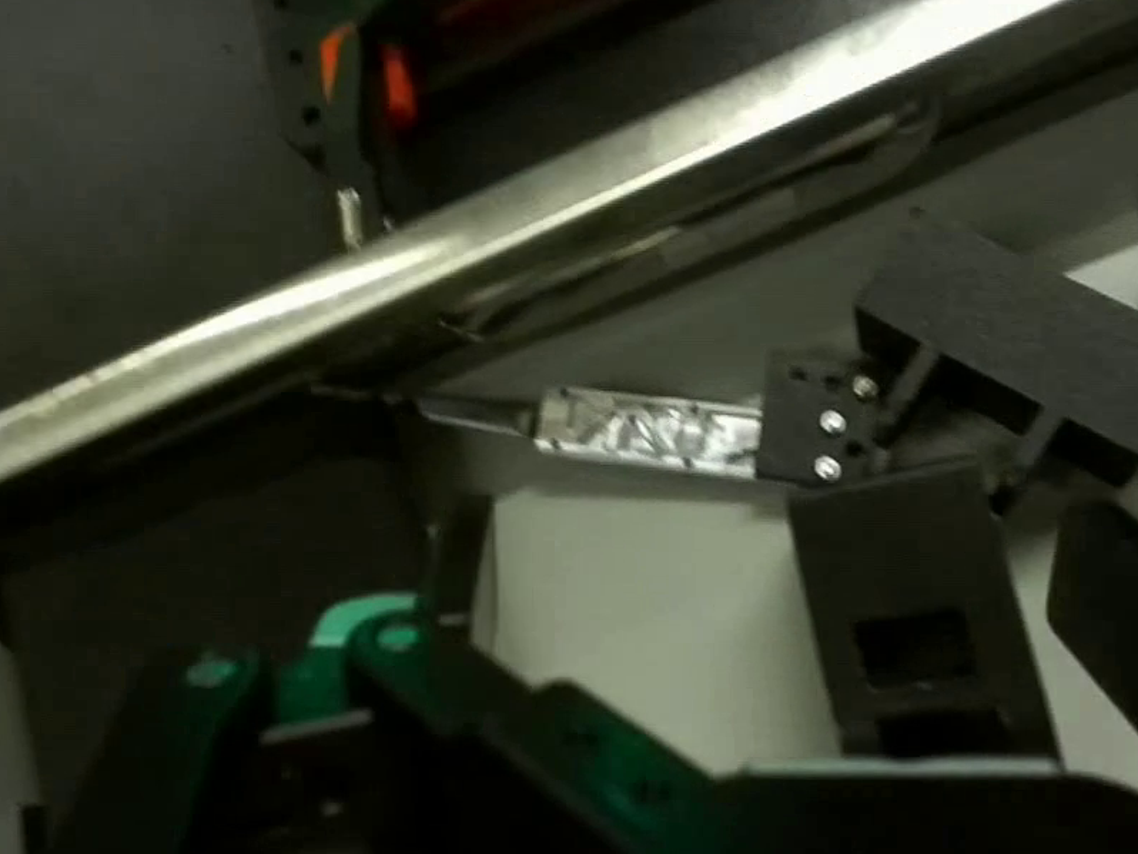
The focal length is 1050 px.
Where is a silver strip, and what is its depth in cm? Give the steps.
Pixel: (713, 143)
Opposite edges: (535, 168), (573, 251)
Span in the image = sqrt((573 - 535)^2 + (251 - 168)^2) = 91 px
Actual span ≈ 2.2 cm
Distance = focal length * actual span / span in the image = 1050 * 2.2 / 91 = 25.4 cm
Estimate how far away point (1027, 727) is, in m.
0.22
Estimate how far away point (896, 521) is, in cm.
23.7
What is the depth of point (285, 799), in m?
0.11
